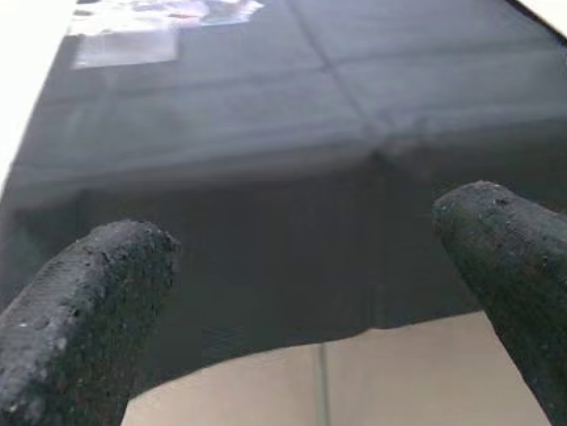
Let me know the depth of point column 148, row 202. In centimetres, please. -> About 21.6 centimetres.
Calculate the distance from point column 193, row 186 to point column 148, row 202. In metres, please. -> roughly 0.019 metres
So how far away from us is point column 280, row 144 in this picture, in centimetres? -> 23.1 centimetres or so.
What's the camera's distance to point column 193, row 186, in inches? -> Depth: 8.6 inches.
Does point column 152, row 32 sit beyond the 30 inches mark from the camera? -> Nope.
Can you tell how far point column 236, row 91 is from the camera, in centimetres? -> It's roughly 26.6 centimetres from the lens.
